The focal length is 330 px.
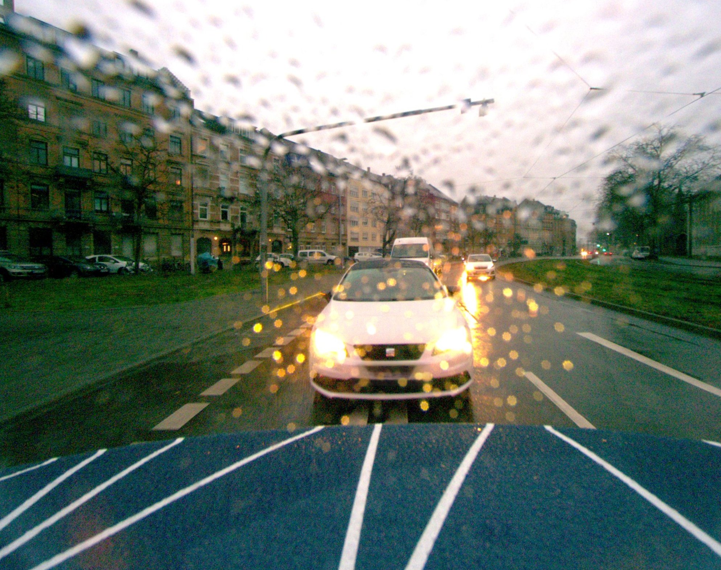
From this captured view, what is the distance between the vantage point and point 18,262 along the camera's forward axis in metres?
18.0

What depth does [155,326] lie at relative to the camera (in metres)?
8.03

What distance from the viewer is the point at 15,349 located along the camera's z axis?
20.5 ft

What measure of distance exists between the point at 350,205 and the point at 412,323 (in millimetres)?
56913

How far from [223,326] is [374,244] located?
57881 millimetres

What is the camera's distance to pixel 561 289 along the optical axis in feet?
40.3

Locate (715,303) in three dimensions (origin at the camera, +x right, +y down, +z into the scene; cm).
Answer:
(963, 51, 847)

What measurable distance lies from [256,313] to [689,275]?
21178 millimetres

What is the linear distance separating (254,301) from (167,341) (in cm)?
480

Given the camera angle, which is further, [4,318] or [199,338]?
[4,318]

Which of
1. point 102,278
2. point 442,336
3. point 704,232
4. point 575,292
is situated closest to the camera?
point 442,336

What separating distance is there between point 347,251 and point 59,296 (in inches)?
1847

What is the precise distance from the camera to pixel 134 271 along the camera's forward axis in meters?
20.1

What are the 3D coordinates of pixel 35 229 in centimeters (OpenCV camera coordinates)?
(-2603, -453, 2788)

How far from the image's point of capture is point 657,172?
40.6 m

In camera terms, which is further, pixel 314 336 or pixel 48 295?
pixel 48 295

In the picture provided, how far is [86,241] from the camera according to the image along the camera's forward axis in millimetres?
30334

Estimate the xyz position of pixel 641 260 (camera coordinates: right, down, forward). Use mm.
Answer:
(37444, -3312, 41647)

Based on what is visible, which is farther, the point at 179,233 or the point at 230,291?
the point at 179,233

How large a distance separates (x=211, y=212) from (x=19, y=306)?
3050 cm

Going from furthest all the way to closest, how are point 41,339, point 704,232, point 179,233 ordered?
1. point 704,232
2. point 179,233
3. point 41,339

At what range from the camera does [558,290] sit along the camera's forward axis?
38.7ft

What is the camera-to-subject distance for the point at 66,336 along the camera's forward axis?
7.07 meters
